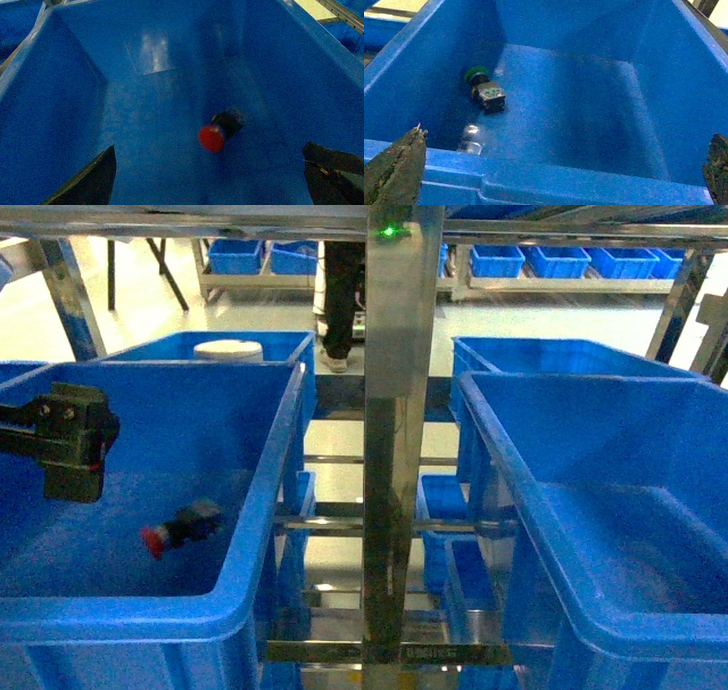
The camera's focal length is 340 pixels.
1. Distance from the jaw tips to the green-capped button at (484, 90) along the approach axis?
Approx. 0.333m.
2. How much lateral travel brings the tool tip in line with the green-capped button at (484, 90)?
Roughly 0.089m left for the green-capped button at (484, 90).
